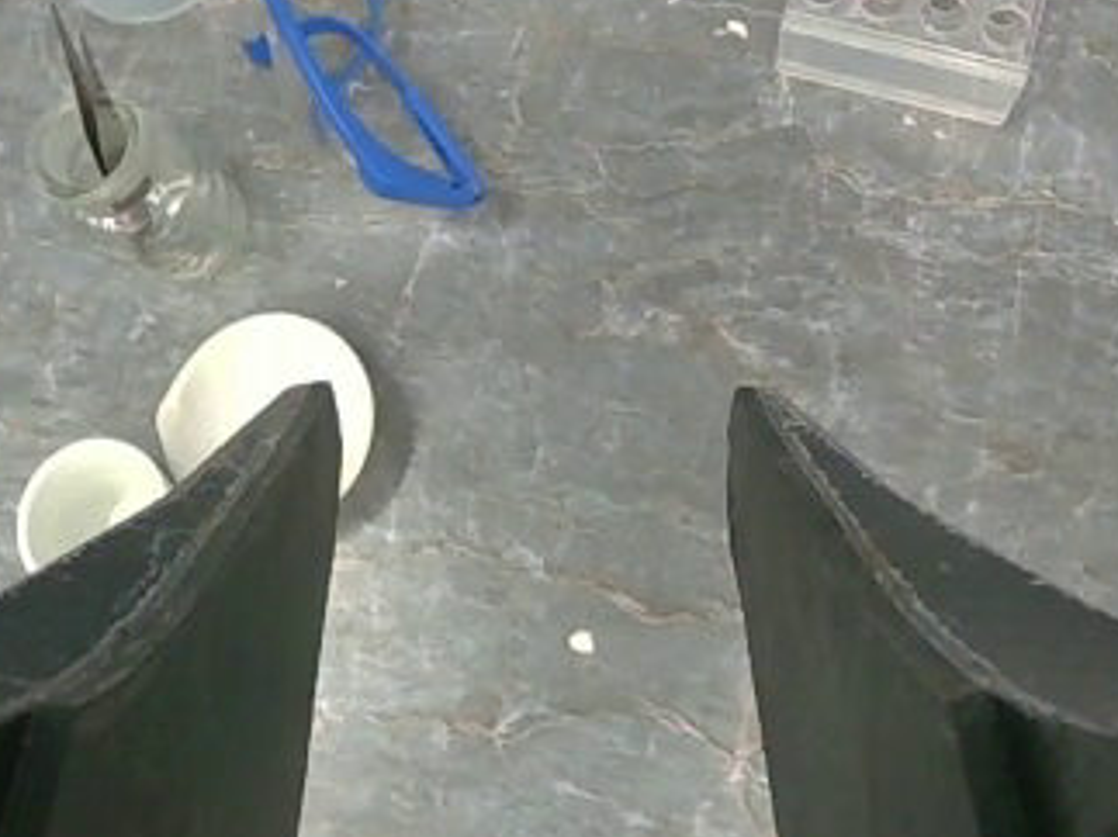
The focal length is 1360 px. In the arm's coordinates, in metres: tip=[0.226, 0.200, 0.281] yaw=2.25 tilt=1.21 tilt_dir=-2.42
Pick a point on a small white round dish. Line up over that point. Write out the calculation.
Small white round dish: pixel (268, 354)
Spot straight below the gripper: (650, 597)
Gap right in the picture ≈ -0.114 m
Gap up in the picture ≈ 0.073 m
Picture right, in the arm's axes = (cos(yaw), sin(yaw)) = (cos(2.25), sin(2.25)) = (-0.628, 0.778)
Picture up, in the arm's axes = (-sin(yaw), cos(yaw)) = (-0.778, -0.628)
Move = gap right × picture right + gap up × picture up = -0.114 × (-0.628, 0.778) + 0.073 × (-0.778, -0.628) = (0.015, -0.135) m
Goal = tip + move = (0.226, 0.200) + (0.015, -0.135) = (0.241, 0.065) m
Distance to move = √(0.015² + (-0.135)²) = 0.136 m
Lined up already (within 0.02 m)? 0.136 ≥ 0.02, so no
